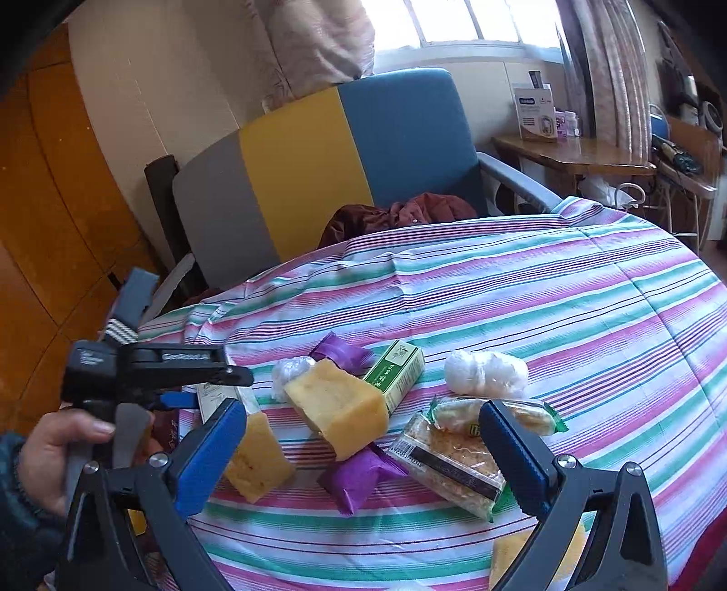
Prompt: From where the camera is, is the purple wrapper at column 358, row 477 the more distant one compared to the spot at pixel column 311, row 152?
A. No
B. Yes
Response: A

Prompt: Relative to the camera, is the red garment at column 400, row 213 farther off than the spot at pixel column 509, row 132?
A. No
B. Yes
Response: A

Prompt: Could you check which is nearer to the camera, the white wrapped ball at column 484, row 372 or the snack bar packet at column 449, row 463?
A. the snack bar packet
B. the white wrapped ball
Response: A

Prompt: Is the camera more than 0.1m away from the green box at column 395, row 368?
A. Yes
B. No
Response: A

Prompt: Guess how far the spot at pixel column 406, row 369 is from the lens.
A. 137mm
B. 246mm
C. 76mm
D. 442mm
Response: B

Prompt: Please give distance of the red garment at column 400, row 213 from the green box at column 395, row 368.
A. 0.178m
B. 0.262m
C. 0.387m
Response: C

